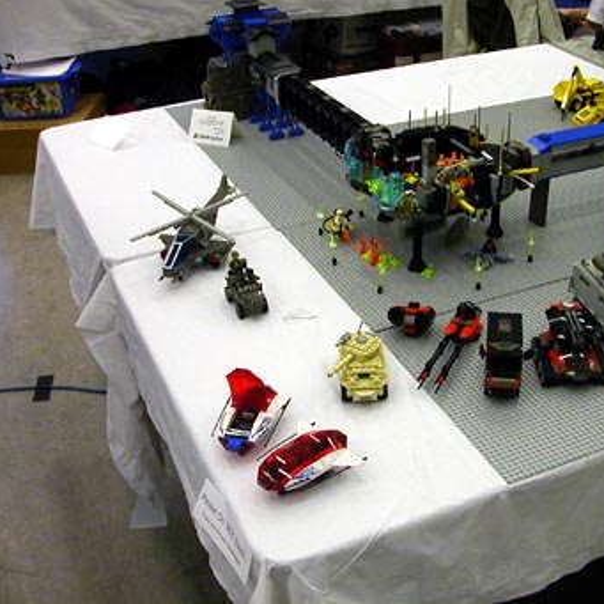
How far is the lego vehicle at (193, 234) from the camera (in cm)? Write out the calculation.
Endpoints: (130, 239), (233, 240)
True size ≈ 17.6 cm
Size in pixels = √((233 - 130)² + (240 - 239)²) = 103 px
Focal length ≈ 950 px
Distance from the camera = focal length × true size / size in pixels = 950 × 17.6 / 103 = 162.3 cm
